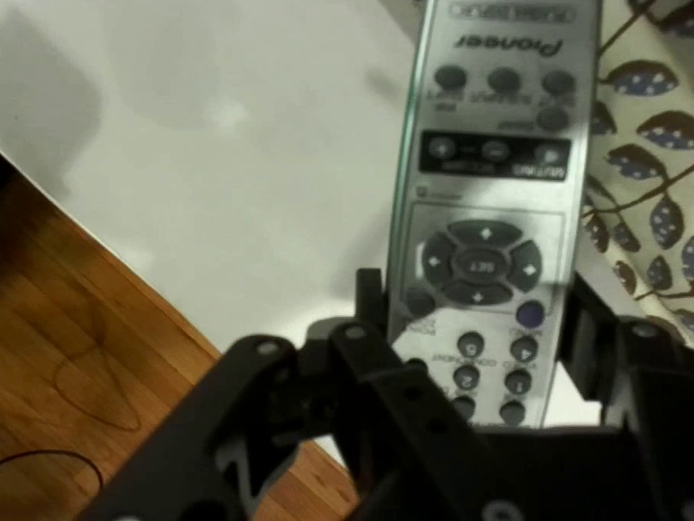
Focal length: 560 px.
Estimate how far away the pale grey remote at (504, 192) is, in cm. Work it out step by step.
Actual span ≈ 4.6 cm
Edges: (397, 180), (581, 201)
Span in the image = √((581 - 397)² + (201 - 180)²) = 185 px
Distance = focal length × actual span / span in the image = 560 × 4.6 / 185 = 13.9 cm
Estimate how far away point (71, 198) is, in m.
0.346
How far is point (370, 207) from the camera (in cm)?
32.1
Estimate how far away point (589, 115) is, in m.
0.140
